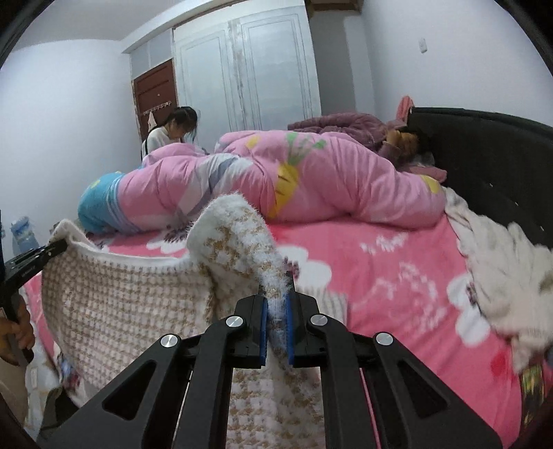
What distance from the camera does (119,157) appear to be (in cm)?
201.8

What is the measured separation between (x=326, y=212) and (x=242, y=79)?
1.936m

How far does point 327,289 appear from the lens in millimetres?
371

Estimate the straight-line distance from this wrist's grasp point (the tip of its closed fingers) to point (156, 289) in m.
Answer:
0.098

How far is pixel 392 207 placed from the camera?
1.703 ft

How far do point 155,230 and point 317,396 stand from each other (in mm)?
804

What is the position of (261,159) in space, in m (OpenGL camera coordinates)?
(-0.038, 0.209, -0.623)

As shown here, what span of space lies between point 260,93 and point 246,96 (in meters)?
0.144

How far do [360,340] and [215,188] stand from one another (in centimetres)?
64.4

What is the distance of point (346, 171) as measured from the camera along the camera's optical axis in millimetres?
562

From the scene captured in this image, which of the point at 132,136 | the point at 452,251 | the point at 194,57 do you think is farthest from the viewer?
the point at 132,136

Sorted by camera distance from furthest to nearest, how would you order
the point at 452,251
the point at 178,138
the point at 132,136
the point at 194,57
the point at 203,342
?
the point at 132,136 → the point at 194,57 → the point at 178,138 → the point at 452,251 → the point at 203,342

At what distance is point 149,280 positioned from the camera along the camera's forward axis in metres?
0.149

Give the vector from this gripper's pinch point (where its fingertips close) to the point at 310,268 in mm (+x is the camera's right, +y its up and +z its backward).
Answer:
(77, -49, -308)

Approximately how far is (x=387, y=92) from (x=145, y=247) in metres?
2.297

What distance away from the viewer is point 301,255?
488mm

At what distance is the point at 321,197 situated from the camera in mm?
619

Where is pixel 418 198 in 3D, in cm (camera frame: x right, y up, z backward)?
(40.7, 8.3, -49.8)

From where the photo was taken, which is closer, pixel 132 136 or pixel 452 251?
pixel 452 251

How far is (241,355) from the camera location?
2.45 inches

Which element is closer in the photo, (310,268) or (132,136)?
(310,268)

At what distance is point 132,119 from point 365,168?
2924mm

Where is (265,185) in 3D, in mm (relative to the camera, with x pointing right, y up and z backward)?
(-24, 123, -607)

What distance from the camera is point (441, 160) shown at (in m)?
0.782

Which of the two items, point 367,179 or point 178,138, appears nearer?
point 367,179

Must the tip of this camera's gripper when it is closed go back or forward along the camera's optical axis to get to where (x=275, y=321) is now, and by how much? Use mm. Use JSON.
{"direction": "back", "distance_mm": 36}

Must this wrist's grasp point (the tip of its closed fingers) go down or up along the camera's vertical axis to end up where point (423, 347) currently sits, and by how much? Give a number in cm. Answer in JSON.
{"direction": "down", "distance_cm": 14.3}
